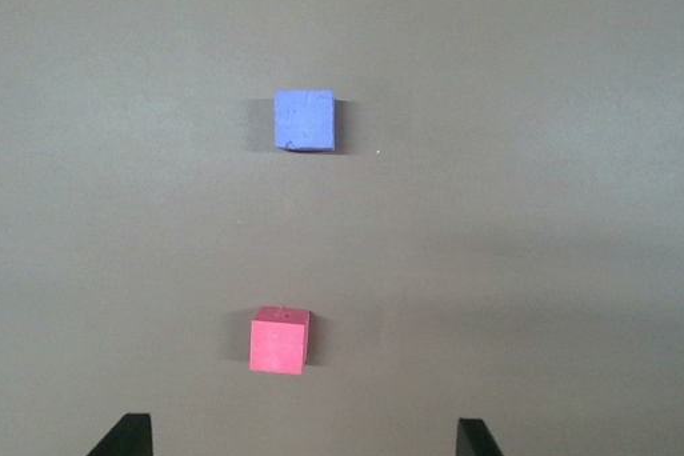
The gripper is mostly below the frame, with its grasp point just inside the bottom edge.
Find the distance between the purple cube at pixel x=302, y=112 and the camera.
The purple cube at pixel x=302, y=112 sits about 21.2 in away.
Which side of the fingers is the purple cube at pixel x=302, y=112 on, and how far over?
Just about 1.1 in left.
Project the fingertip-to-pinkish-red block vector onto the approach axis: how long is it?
Approximately 16.1 in.
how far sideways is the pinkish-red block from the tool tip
About 2.2 in left.
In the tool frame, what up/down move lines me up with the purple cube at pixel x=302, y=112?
In the gripper's own frame, the vertical correction needed to align with the purple cube at pixel x=302, y=112 is 6.9 in up.
